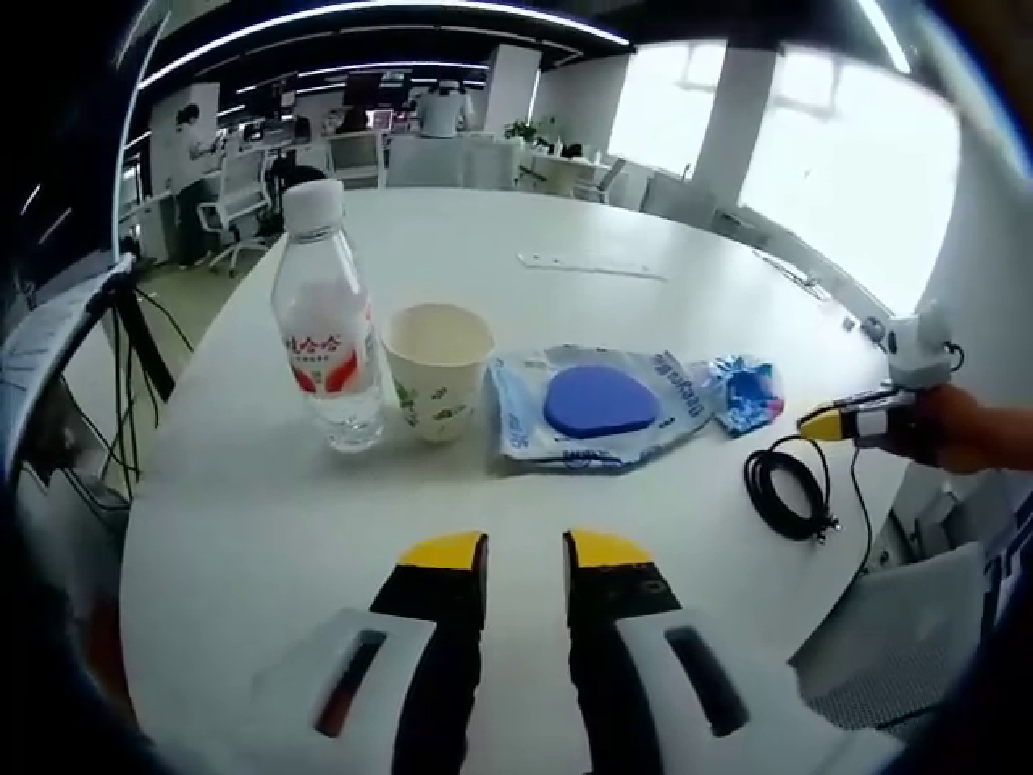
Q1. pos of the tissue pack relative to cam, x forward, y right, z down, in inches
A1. 13.6, 10.2, 0.1

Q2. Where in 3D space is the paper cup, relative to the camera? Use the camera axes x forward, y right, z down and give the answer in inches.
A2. 7.3, -2.0, -0.3

